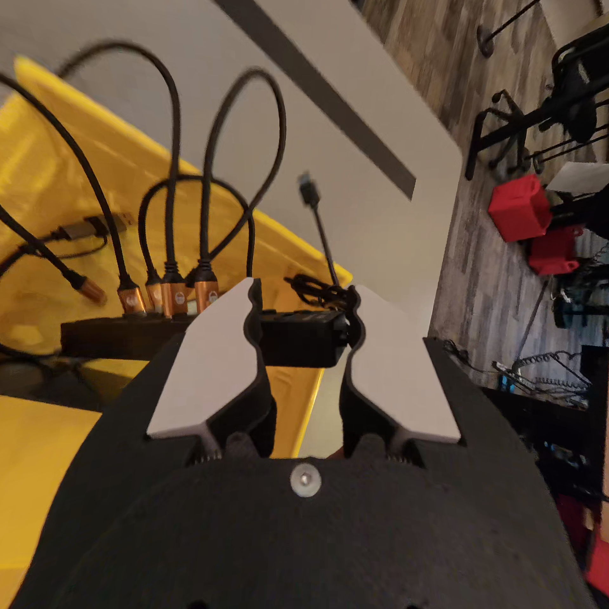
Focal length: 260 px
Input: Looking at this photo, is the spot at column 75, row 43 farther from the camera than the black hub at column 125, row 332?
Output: Yes.
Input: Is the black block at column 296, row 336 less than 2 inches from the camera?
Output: No.
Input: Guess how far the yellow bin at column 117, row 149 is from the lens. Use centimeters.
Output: 14.7 centimeters.
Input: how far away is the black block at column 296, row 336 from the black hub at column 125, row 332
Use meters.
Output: 0.105 meters.
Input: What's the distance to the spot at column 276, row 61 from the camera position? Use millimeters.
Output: 298 millimeters.
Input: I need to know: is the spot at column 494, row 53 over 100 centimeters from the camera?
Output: Yes.
